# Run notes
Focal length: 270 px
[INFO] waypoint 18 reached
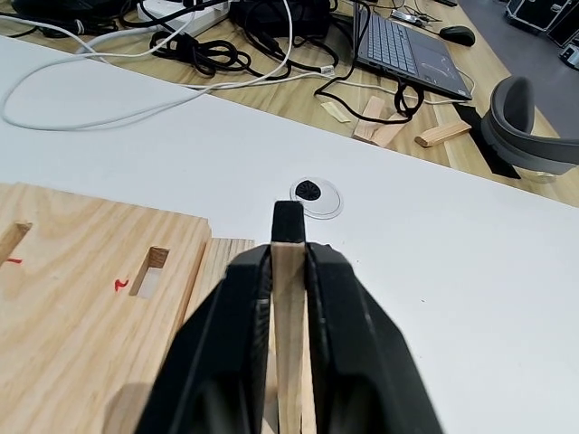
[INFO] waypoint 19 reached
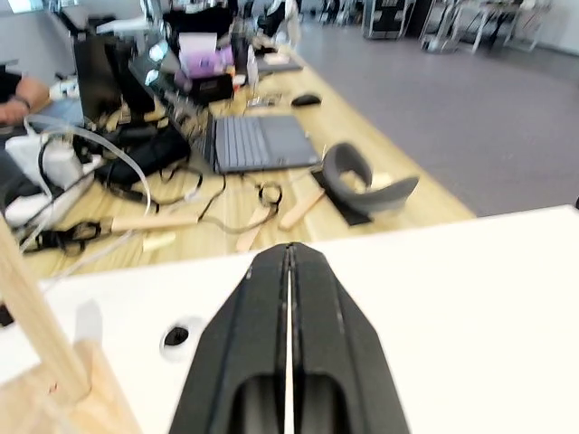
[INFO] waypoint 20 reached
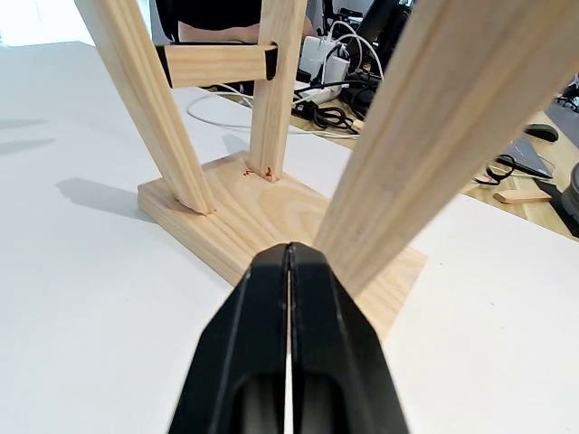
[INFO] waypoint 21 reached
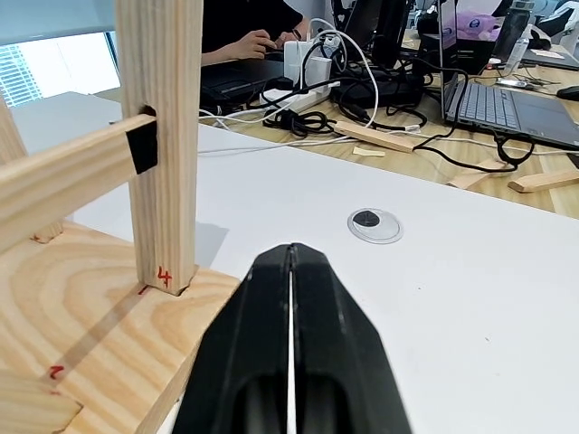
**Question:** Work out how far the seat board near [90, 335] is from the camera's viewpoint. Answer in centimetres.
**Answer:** 17.9

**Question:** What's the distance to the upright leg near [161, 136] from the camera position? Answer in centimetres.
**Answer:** 14.8

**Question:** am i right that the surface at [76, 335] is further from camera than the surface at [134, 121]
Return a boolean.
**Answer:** True

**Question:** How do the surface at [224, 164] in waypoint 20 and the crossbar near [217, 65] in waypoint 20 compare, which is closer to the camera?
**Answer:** crossbar near [217, 65] in waypoint 20

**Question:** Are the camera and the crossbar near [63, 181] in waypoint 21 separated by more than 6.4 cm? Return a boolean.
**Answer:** True

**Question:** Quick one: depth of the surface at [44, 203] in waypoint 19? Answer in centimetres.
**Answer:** 49.0

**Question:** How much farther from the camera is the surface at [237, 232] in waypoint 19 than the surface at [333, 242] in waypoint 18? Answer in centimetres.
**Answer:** 20.3

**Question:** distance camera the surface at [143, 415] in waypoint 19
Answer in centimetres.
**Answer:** 26.1

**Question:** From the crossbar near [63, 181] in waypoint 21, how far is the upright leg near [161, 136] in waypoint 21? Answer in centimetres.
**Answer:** 5.4

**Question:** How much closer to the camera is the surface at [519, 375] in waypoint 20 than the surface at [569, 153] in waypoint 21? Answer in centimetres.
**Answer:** 24.6

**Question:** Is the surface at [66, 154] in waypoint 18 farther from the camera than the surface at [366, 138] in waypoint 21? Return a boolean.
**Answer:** False

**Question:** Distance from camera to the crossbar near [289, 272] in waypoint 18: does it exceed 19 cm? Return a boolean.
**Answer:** False

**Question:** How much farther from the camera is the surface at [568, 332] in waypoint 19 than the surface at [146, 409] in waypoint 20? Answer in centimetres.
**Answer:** 15.9

